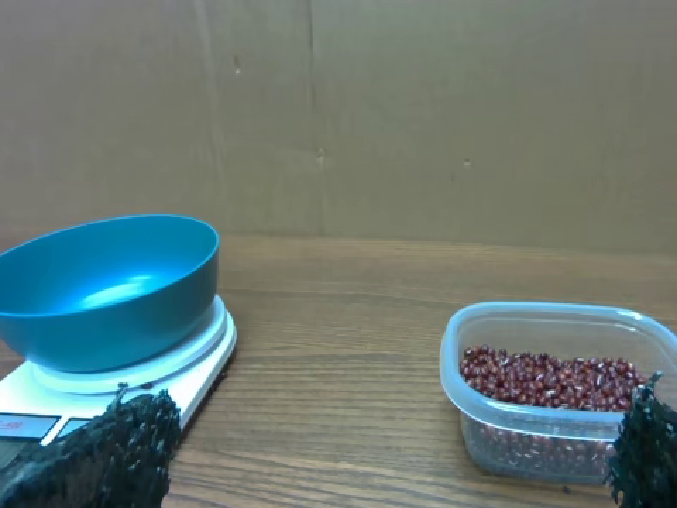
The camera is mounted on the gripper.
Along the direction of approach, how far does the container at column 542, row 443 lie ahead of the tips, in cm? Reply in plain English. Ignoring sideways offset, the container at column 542, row 443 is ahead of the fingertips along the tool axis by 12.0 centimeters.
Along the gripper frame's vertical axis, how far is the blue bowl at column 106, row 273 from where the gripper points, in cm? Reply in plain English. The gripper's vertical error to the blue bowl at column 106, row 273, expressed in its own frame, is 11.8 centimeters down.
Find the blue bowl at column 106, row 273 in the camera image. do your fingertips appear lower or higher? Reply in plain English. The fingertips are lower in the camera image.
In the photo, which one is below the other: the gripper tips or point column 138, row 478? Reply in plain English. In the photo, point column 138, row 478 is below the gripper tips.
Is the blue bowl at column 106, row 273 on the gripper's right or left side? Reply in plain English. The blue bowl at column 106, row 273 lies to the gripper's left.
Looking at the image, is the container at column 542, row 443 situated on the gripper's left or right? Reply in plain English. To center on the container at column 542, row 443, the arm must translate right.
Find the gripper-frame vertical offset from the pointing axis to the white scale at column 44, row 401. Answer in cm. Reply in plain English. The up/down move of the end effector in its own frame that lines it up with the white scale at column 44, row 401 is 15.8 centimeters down.
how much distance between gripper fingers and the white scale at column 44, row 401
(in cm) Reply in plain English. The separation between the fingertips and the white scale at column 44, row 401 measures 34.6 centimeters.
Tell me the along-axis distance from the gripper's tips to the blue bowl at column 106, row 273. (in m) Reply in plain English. The along-axis distance from the fingertips to the blue bowl at column 106, row 273 works out to 0.295 meters.
